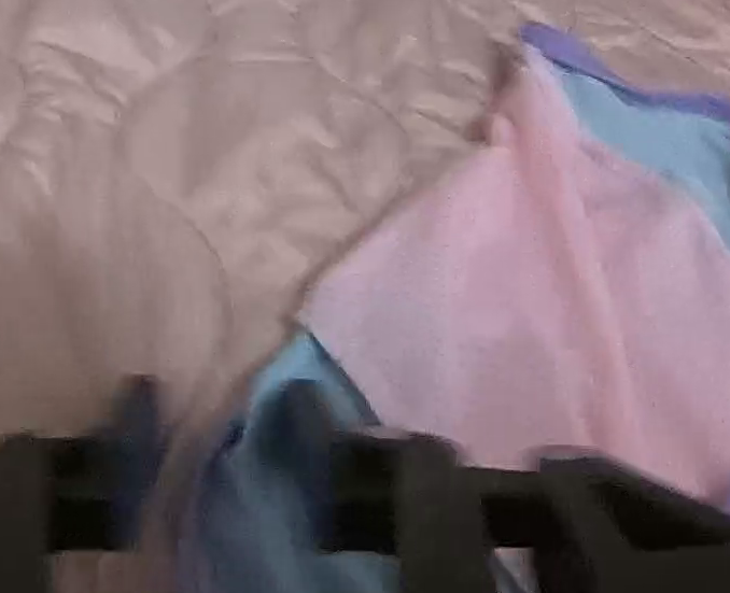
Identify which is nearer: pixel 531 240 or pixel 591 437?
pixel 591 437

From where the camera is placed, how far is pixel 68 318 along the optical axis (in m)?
0.173

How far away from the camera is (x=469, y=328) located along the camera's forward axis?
0.665 ft

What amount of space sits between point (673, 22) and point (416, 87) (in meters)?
0.194

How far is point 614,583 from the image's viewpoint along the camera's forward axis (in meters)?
0.071

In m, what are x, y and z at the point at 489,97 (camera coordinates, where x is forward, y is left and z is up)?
(0.282, -0.046, 0.070)

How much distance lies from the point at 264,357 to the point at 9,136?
0.096 m

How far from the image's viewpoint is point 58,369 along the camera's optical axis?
0.164 m

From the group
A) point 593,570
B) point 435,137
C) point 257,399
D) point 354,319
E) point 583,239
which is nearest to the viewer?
point 593,570

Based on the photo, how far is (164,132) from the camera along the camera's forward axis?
225 mm

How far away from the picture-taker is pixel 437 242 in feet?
0.721

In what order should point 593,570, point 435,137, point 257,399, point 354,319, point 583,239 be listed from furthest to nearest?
1. point 435,137
2. point 583,239
3. point 354,319
4. point 257,399
5. point 593,570

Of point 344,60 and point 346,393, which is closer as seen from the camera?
point 346,393

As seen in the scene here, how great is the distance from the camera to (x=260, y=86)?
0.827 feet

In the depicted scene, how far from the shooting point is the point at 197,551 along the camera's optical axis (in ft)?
0.486

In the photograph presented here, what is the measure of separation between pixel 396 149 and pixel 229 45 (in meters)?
0.070

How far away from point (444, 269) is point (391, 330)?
0.028m

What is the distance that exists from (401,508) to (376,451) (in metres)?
0.018

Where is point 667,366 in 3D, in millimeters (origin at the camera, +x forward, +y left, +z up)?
(209, -83, -20)

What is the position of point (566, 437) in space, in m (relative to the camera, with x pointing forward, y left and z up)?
(0.185, -0.048, -0.034)

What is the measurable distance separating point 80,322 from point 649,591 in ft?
0.460

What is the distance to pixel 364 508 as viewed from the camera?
101 mm

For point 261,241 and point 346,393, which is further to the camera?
point 261,241
